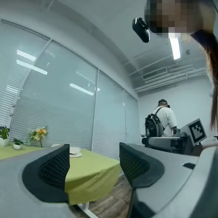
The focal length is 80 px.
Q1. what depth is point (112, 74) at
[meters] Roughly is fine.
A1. Its depth is about 2.0 m.

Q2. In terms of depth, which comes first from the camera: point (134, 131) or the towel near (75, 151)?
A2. The towel near (75, 151), it seems.

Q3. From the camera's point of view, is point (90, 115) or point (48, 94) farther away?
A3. The farther one is point (90, 115).

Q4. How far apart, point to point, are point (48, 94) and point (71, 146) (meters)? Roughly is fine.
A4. roughly 0.7 m

